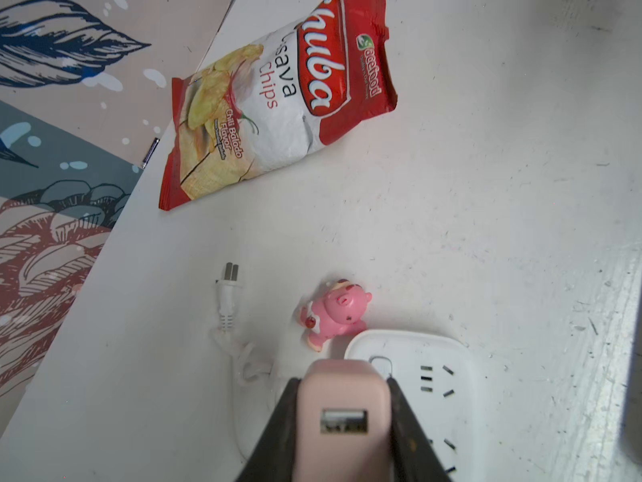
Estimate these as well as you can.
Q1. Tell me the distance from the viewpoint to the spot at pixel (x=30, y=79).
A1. The camera is 11.7 in from the spot at pixel (x=30, y=79).

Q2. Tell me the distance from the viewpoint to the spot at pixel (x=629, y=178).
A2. The camera is 7.5 in from the spot at pixel (x=629, y=178).

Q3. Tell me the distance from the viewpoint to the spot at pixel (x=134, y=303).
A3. The camera is 13.0 in from the spot at pixel (x=134, y=303).

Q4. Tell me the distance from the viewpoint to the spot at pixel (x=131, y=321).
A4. The camera is 12.8 in from the spot at pixel (x=131, y=321).

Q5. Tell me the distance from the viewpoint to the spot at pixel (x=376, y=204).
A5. The camera is 10.1 in from the spot at pixel (x=376, y=204).

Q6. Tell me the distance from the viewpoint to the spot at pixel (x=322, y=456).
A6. The camera is 2.8 in from the spot at pixel (x=322, y=456).

